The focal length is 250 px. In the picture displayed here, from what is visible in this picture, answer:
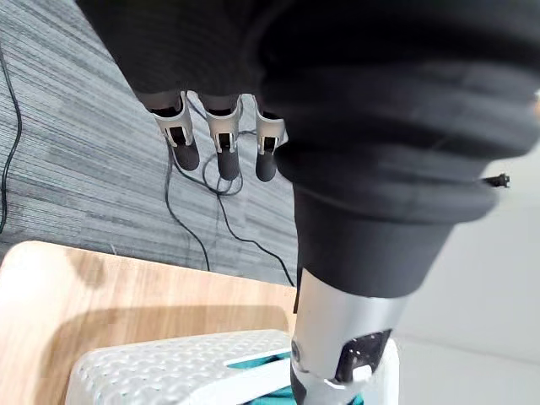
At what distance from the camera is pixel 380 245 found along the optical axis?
5.3 cm

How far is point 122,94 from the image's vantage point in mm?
682

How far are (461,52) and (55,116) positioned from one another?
77.6 cm

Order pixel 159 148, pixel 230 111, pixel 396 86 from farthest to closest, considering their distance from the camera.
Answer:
pixel 159 148
pixel 230 111
pixel 396 86

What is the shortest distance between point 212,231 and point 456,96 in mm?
847

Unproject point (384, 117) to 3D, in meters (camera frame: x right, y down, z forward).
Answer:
(0.019, -0.017, 0.045)

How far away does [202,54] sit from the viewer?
0.208 feet

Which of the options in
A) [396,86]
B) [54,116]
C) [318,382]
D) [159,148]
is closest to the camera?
[396,86]

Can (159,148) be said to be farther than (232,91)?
Yes

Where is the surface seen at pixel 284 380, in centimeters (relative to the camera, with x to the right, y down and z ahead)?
(0.5, 9.3, 13.9)

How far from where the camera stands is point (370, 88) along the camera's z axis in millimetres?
45

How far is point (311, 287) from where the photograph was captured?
0.062 m

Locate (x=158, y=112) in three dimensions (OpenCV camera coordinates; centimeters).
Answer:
(-5.8, -4.9, 12.6)

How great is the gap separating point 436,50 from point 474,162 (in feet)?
0.076

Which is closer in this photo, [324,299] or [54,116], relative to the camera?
[324,299]

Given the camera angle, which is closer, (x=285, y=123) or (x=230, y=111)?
(x=285, y=123)

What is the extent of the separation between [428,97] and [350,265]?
3.5 cm

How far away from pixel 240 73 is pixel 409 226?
0.178 ft

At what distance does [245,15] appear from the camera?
0.049 metres

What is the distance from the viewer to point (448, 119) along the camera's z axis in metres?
0.045

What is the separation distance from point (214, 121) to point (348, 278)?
0.368 ft

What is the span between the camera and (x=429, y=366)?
0.838 m

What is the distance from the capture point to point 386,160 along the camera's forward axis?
0.047 metres
